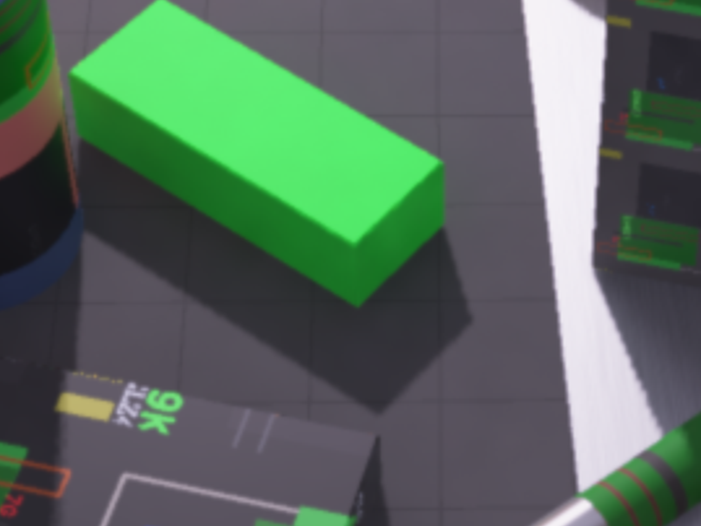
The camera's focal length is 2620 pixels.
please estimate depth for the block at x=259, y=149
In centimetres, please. ~78.3 cm
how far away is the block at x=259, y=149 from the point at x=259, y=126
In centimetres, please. ~0.9 cm
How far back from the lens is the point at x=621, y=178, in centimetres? ~75.2 cm
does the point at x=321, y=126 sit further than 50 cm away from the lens yes
